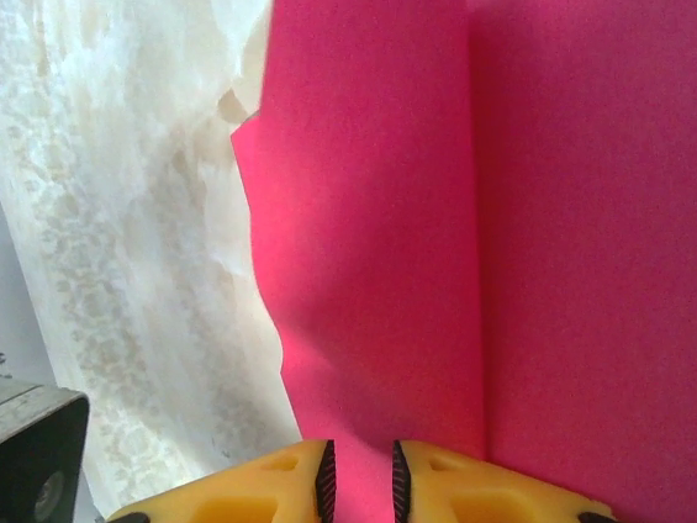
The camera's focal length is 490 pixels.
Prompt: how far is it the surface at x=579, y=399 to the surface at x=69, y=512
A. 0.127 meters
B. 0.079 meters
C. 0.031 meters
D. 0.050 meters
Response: A

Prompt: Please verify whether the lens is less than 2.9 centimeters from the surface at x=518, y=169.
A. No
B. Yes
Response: A

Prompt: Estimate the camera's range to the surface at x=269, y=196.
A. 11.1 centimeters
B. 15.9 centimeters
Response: A

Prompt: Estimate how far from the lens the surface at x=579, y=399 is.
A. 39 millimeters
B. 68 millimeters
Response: B

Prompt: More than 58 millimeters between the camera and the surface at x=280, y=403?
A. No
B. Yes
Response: B

